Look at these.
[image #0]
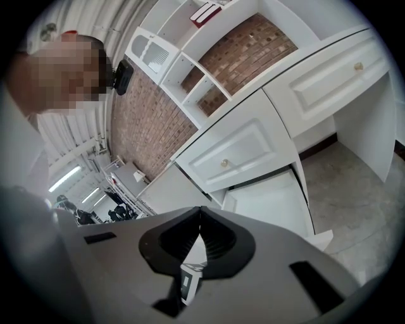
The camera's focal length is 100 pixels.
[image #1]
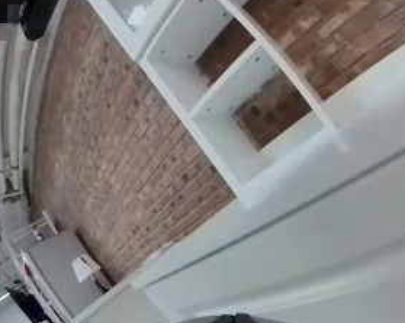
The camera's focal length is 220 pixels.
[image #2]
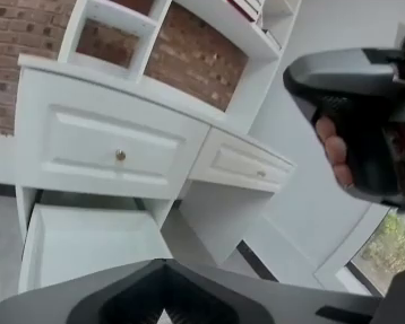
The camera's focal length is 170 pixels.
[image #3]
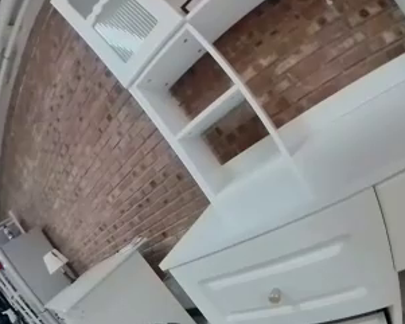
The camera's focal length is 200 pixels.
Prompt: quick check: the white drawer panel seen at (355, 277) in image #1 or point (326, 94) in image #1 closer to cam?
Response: The white drawer panel seen at (355, 277) in image #1.

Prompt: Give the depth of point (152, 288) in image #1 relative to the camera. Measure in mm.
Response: 260 millimetres.

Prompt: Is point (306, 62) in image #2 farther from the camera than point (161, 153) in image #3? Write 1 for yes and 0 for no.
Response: 0

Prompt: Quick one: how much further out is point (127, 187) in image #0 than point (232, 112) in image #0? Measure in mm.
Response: 1441 millimetres.

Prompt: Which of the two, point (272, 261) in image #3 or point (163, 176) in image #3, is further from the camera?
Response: Point (163, 176) in image #3.

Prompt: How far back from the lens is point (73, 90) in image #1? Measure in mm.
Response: 1493 millimetres.

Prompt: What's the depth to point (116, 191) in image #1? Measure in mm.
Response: 1474 millimetres.

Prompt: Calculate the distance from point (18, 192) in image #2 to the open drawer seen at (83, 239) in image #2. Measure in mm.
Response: 222 millimetres.

